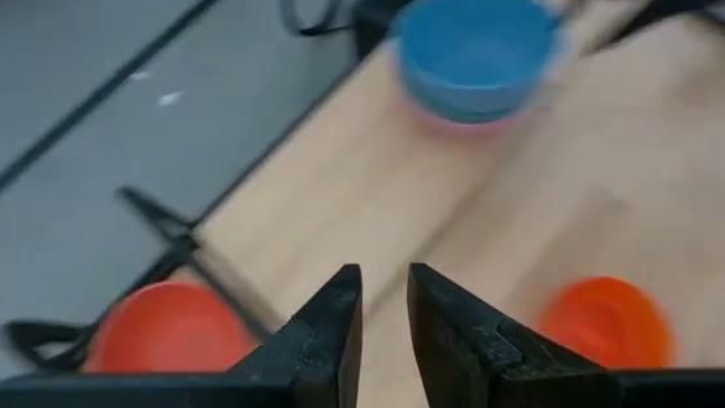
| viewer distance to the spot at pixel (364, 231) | 0.5 meters |
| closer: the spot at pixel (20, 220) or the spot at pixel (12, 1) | The spot at pixel (20, 220) |
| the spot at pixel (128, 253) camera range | 1.4 meters |
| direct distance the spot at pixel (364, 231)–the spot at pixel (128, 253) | 1.2 meters |
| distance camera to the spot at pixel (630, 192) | 0.5 meters |
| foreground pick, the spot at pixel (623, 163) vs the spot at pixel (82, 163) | The spot at pixel (623, 163) |
